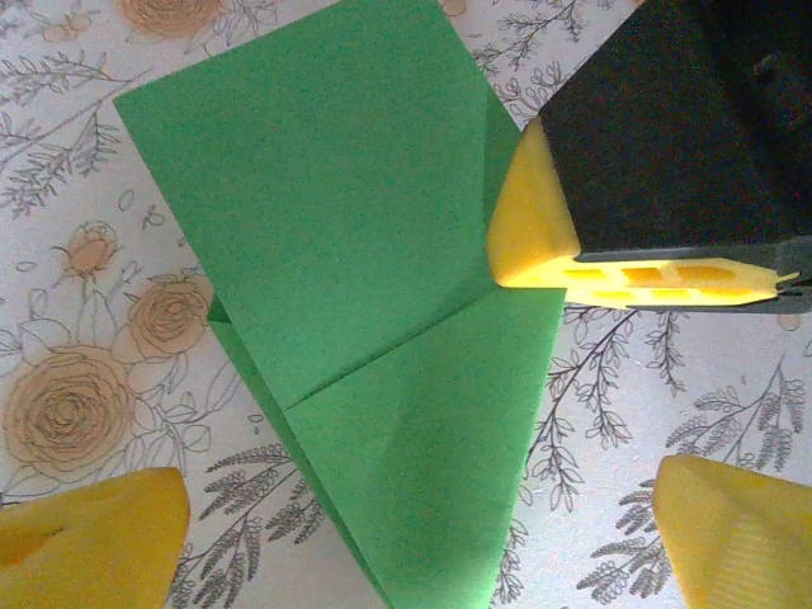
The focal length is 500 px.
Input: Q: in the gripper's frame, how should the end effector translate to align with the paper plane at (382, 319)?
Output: 9 mm left and 15 mm up.
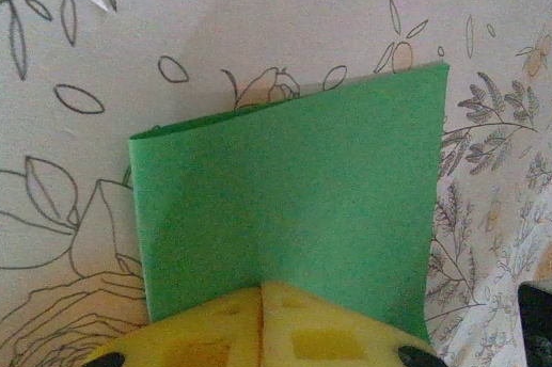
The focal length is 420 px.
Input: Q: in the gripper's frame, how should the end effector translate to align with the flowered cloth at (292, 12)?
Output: 6 mm right and 61 mm up.
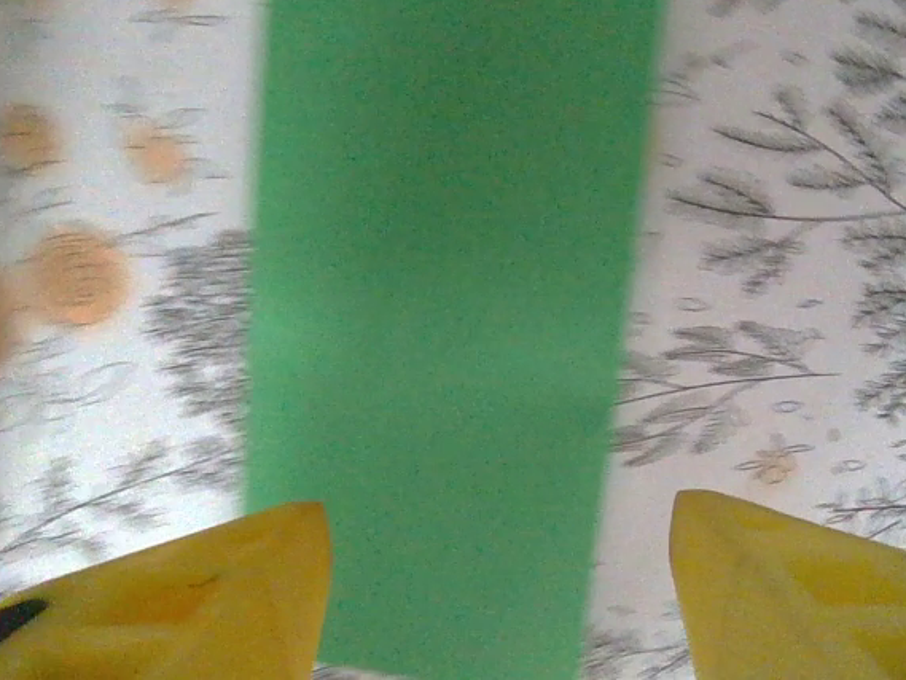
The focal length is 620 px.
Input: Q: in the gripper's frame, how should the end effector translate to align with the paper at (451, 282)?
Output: 12 mm left and 4 mm up.
